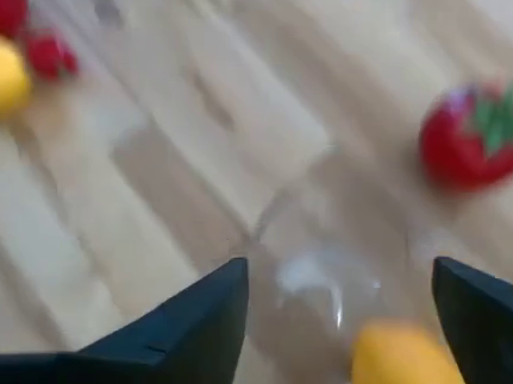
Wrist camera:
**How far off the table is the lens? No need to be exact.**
About 0.26 meters

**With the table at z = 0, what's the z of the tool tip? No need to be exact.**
About 0.15 meters

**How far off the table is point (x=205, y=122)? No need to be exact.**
About 0.00 meters

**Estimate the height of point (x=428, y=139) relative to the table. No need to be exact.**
About 0.04 meters

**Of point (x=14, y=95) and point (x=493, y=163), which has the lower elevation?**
Point (x=14, y=95)

